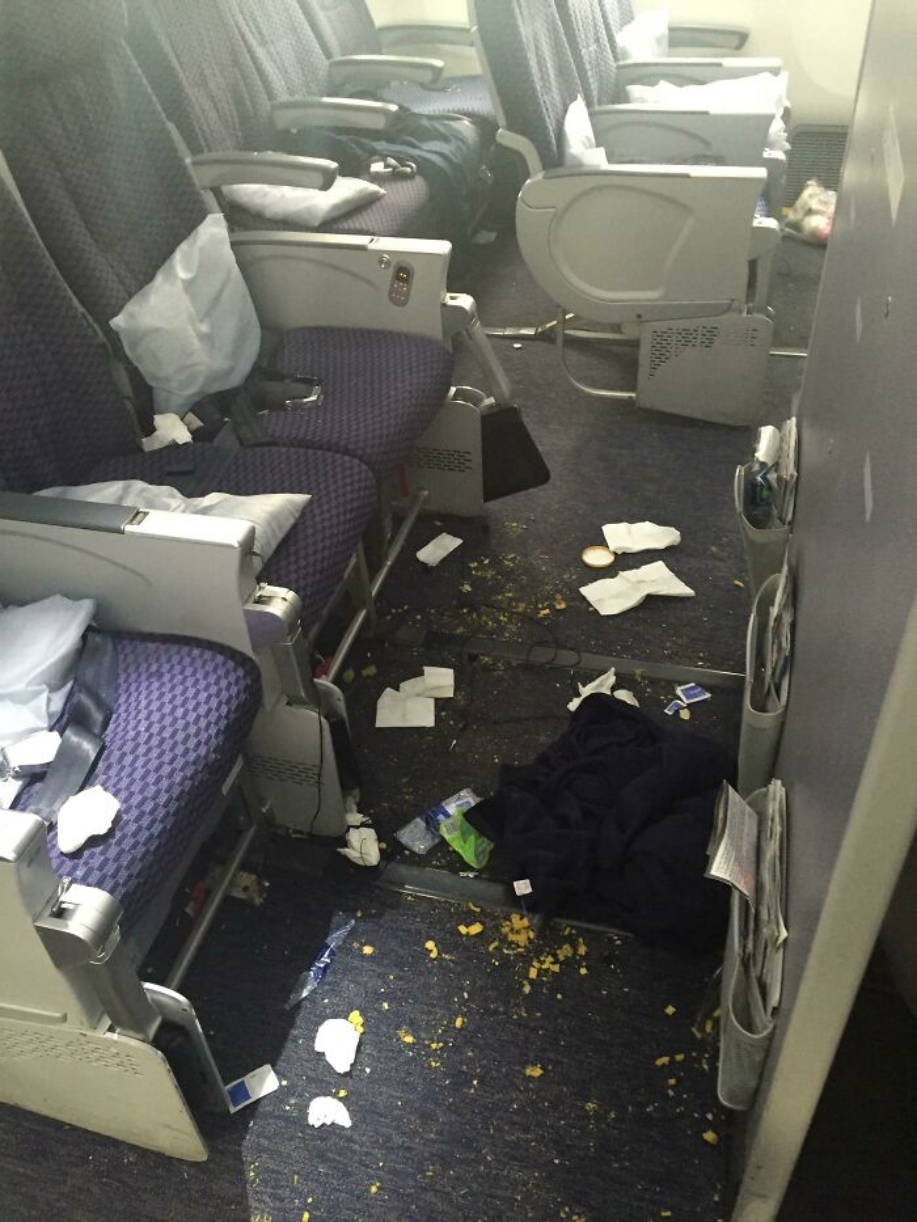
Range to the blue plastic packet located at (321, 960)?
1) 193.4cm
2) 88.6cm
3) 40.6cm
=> 1
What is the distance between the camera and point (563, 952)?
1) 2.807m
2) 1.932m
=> 2
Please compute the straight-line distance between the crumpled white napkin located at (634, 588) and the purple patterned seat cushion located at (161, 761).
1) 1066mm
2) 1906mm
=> 1
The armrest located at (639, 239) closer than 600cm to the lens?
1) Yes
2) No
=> 1
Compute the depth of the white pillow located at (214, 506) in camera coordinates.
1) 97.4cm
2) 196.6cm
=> 2
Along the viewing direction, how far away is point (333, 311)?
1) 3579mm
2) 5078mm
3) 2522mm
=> 3
